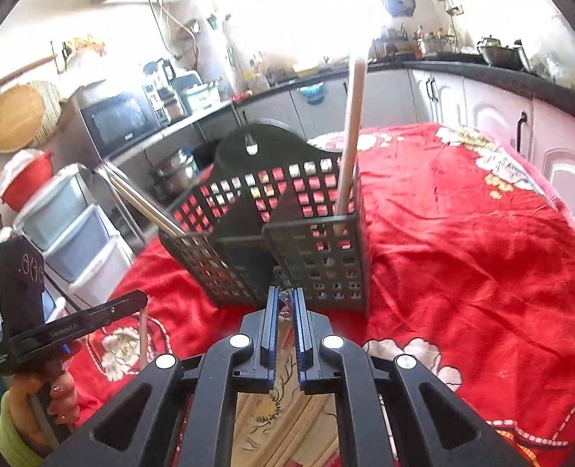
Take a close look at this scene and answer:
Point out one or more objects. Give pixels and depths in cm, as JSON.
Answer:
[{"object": "long pale wooden handle", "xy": [351, 137], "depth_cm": 11.5}]

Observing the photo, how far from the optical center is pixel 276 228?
0.154m

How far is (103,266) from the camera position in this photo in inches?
27.43

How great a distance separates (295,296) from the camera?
11.3 cm

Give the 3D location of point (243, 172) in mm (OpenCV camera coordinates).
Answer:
(-42, -57, 218)

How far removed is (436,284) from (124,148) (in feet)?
3.647

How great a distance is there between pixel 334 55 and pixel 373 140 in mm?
1730

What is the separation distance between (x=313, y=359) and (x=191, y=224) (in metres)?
0.204

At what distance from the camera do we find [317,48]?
158.2cm

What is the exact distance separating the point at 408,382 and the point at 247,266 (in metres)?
0.161

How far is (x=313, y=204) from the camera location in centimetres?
21.7

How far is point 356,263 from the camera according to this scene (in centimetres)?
15.9

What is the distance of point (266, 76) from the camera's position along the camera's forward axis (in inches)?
67.22

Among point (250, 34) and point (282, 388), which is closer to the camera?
point (282, 388)

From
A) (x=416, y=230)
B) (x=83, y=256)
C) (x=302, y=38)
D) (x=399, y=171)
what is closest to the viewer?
(x=416, y=230)

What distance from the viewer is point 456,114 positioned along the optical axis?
680 millimetres

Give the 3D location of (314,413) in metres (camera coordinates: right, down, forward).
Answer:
(0.021, 0.133, 0.138)
